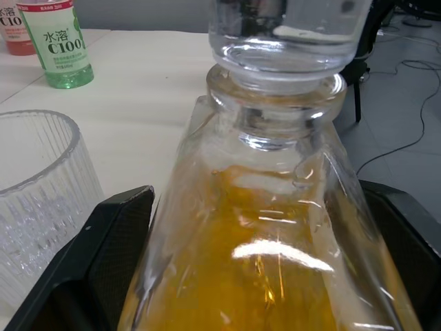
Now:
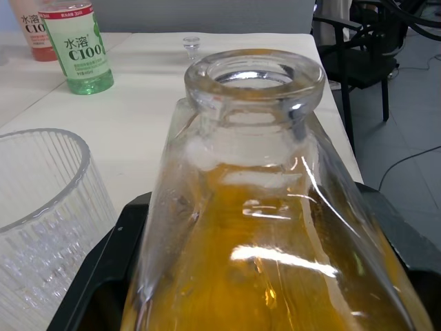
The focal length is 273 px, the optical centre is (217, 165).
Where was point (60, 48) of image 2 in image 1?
[39, 41]
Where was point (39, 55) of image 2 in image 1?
[15, 49]
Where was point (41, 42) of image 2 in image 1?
[17, 35]
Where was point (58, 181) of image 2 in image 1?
[46, 160]
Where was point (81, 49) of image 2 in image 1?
[61, 42]
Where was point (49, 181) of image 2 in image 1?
[37, 160]
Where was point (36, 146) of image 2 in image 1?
[25, 127]
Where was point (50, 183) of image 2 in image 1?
[38, 162]
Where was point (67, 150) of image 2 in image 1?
[55, 130]
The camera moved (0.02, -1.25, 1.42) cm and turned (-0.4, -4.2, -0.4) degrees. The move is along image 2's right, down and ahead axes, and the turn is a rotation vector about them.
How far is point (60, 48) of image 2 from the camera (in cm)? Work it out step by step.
Same point in image 1: (39, 41)
Lens distortion: small
Corrected for the turn = (39, 41) rotated by (0.4, 4.2, 0.4) degrees = (67, 43)
Shift in x = 67 - 60 = 7 px, too small to triangulate
Depth by eye ≈ 34.2 cm
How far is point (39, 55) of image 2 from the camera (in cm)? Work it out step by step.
Same point in image 1: (15, 49)
Lens distortion: small
Corrected for the turn = (15, 49) rotated by (0.4, 4.2, 0.4) degrees = (45, 51)
Shift in x = 45 - 39 = 6 px, too small to triangulate
Depth by eye ≈ 47.7 cm
